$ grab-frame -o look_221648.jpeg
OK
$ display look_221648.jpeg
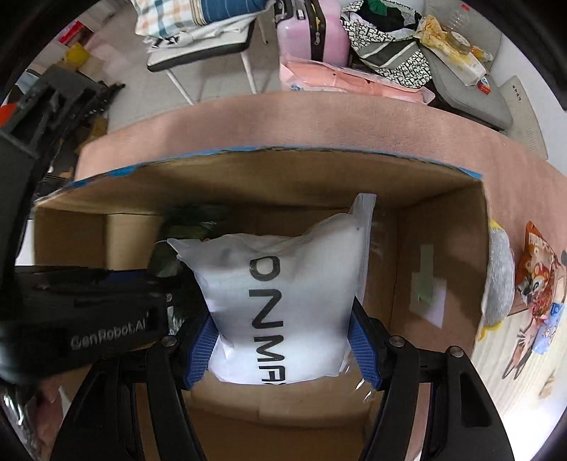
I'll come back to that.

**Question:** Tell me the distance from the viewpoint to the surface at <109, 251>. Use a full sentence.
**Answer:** The depth of the surface at <109, 251> is 20.0 cm.

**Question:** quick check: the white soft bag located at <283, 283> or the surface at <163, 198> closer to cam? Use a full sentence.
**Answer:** Between the white soft bag located at <283, 283> and the surface at <163, 198>, the one more in the foreground is the white soft bag located at <283, 283>.

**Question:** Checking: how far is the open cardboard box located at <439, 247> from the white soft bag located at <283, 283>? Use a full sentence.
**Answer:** The segment joining the open cardboard box located at <439, 247> and the white soft bag located at <283, 283> has a length of 9.9 cm.

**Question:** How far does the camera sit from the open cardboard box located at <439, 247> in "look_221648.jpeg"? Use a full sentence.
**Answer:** The distance from the camera to the open cardboard box located at <439, 247> in "look_221648.jpeg" is 10.8 cm.

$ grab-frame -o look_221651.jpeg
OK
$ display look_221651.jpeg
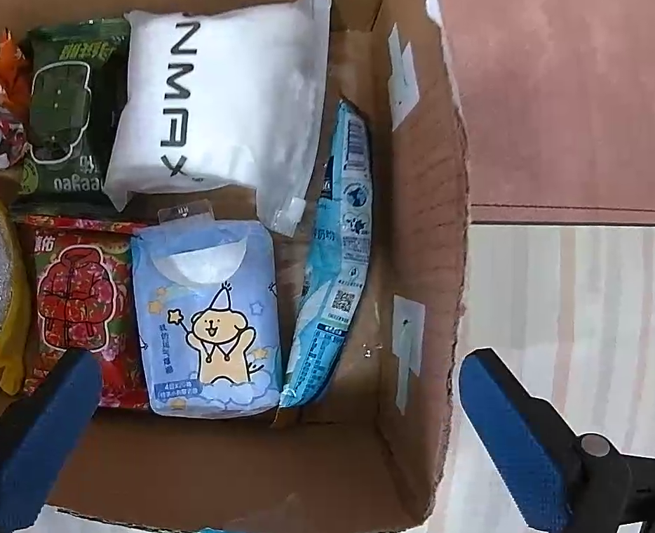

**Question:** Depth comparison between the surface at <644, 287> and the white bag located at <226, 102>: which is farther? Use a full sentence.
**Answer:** Between the surface at <644, 287> and the white bag located at <226, 102>, the object deeper in the scene is the surface at <644, 287>.

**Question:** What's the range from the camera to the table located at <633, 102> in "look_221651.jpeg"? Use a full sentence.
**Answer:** Along the camera's viewing axis, the table located at <633, 102> in "look_221651.jpeg" is 26.3 cm out.

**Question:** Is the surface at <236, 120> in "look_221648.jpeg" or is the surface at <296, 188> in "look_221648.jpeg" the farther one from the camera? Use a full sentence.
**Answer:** In terms of distance to the camera, between the surface at <236, 120> in "look_221648.jpeg" and the surface at <296, 188> in "look_221648.jpeg" the larger belongs to the surface at <296, 188> in "look_221648.jpeg".

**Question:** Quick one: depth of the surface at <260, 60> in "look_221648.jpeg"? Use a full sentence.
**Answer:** From where the picture was taken, the surface at <260, 60> in "look_221648.jpeg" is about 88.3 cm away.

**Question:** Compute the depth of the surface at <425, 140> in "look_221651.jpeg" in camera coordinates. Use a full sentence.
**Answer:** The camera sees the surface at <425, 140> in "look_221651.jpeg" at a depth of 17.0 cm.

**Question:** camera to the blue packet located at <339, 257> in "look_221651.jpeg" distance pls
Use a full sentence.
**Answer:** The blue packet located at <339, 257> in "look_221651.jpeg" appears at a camera distance of 21.8 cm.

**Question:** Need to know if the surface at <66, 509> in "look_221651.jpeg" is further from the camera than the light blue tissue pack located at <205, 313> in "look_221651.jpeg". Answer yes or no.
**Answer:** No

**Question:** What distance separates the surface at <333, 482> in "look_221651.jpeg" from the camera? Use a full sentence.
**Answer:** The scene depth at the surface at <333, 482> in "look_221651.jpeg" is 17.2 cm.

